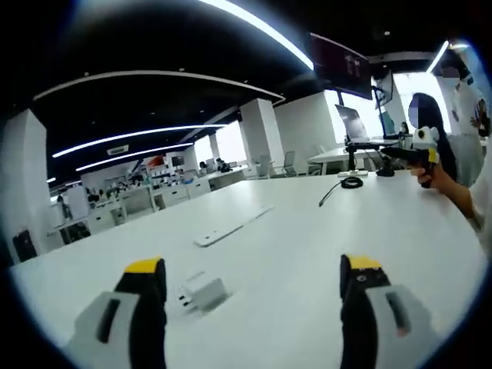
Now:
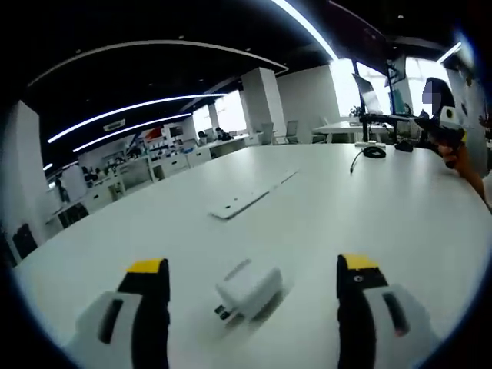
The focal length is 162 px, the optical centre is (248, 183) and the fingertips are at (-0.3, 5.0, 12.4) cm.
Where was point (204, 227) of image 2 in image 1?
[187, 252]
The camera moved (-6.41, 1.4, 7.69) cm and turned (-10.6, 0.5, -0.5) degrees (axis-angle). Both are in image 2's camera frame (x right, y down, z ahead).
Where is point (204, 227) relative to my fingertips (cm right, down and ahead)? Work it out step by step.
Match in image 1: (187, 252)
Lens distortion: too large to triangulate
Depth ≈ 26.4 cm
Right of the camera ≈ -7.6 cm
Down from the camera ≈ 7.6 cm
Offset = (right, down, depth) - fingertips = (-7.6, 7.6, 26.4) - (-0.3, 5.0, 12.4) = (-7.3, 2.6, 14.0) cm
Between the fingers? no
